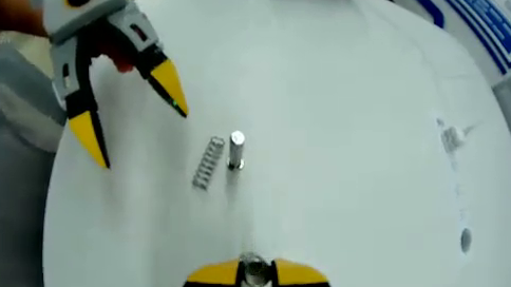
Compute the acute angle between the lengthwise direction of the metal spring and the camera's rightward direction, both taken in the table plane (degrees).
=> 71 deg.
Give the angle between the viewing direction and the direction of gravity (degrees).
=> 27 deg.
